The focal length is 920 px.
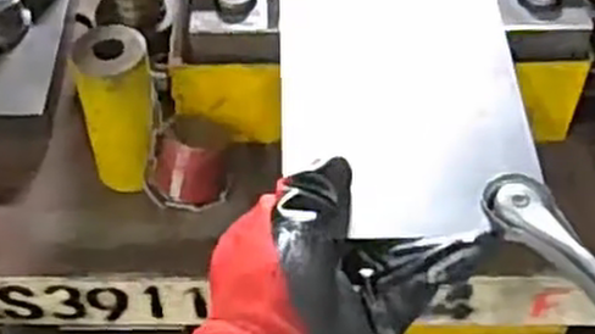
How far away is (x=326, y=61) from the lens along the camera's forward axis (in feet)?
1.62

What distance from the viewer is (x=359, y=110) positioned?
1.544ft

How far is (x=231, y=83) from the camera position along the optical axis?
1.771ft

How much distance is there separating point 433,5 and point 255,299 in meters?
0.25

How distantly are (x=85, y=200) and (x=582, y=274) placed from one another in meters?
0.28

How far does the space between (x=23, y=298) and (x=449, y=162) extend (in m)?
0.25

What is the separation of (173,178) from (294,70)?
0.09 m

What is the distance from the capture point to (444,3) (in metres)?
0.53

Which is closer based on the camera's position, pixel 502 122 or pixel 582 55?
pixel 502 122

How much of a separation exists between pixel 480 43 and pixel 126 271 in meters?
0.23

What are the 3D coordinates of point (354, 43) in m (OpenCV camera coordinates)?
(0.031, -0.068, 0.506)

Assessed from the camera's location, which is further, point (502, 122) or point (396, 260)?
point (502, 122)

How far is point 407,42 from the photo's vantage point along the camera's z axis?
0.51 meters

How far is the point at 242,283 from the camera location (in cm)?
35.5

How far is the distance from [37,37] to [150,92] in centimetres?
14.4

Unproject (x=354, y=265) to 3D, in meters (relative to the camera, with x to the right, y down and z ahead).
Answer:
(0.025, 0.043, 0.406)

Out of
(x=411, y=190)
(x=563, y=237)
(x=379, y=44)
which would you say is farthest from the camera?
(x=379, y=44)

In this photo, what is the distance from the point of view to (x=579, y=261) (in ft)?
1.23

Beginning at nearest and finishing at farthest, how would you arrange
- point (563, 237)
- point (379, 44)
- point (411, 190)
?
1. point (563, 237)
2. point (411, 190)
3. point (379, 44)

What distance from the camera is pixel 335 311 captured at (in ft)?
1.22

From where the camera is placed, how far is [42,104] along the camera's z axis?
0.56 m

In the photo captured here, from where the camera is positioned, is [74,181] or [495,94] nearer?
[495,94]

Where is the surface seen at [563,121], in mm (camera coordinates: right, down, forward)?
(156, -27, 551)
